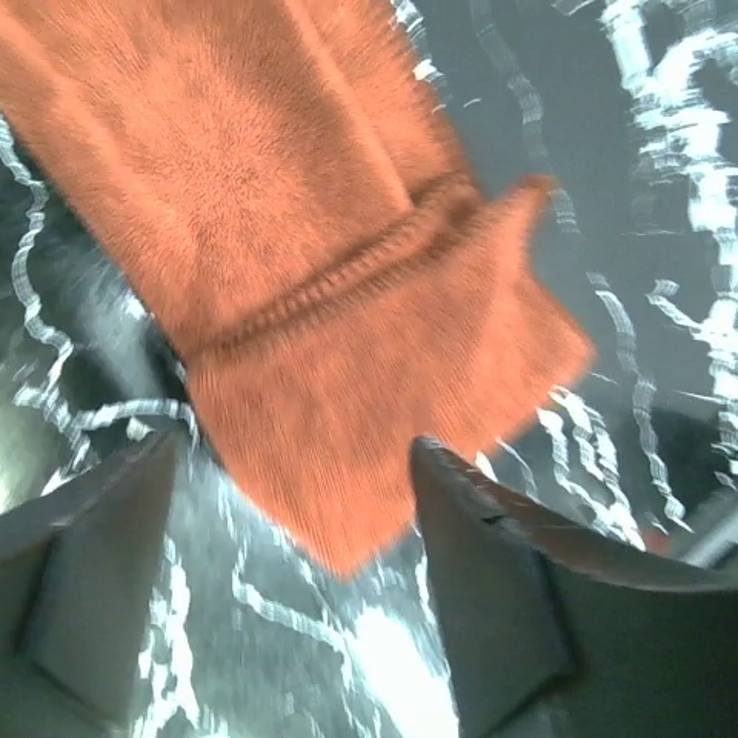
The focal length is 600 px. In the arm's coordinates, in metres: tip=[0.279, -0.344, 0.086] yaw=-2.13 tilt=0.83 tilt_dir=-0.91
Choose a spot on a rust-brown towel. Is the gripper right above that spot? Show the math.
Rust-brown towel: pixel (255, 154)
Spot straight below the gripper: (233, 415)
Error right in the image ≈ 0.007 m
Error up in the image ≈ 0.087 m
Image right, in the arm's axes = (cos(yaw), sin(yaw)) = (cos(-2.13), sin(-2.13)) = (-0.531, -0.848)
Image up, in the arm's axes = (-sin(yaw), cos(yaw)) = (0.848, -0.531)
Move = error right · image right + error up · image up = 0.007 · (-0.531, -0.848) + 0.087 · (0.848, -0.531) = (0.070, -0.052) m
Target = tip + move = (0.279, -0.344) + (0.070, -0.052) = (0.349, -0.396) m
Length of the move = √(0.070² + (-0.052)²) = 0.087 m
Lined up (within 0.02 m)? 0.087 ≥ 0.02, so no
